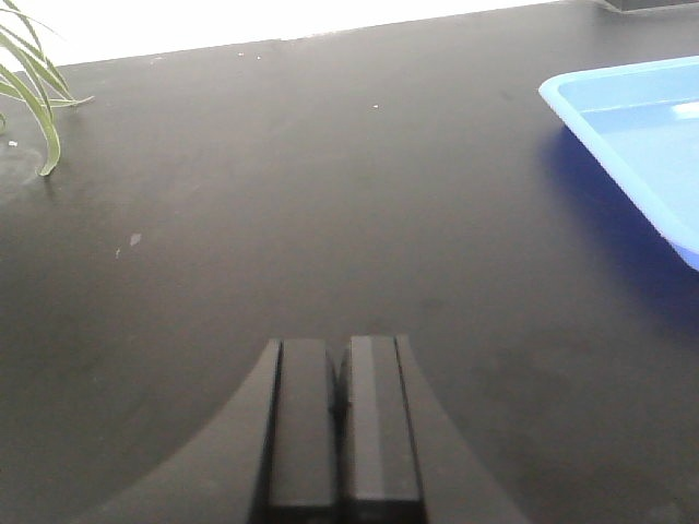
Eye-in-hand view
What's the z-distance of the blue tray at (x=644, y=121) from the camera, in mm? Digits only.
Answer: 438
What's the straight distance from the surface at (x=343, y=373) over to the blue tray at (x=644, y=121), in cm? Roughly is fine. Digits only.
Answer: 43
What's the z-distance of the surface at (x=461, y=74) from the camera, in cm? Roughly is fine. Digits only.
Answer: 58
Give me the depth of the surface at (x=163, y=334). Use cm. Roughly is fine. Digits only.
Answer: 32
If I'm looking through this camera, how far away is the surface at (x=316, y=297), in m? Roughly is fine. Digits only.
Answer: 0.33
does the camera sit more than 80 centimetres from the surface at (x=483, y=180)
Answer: No
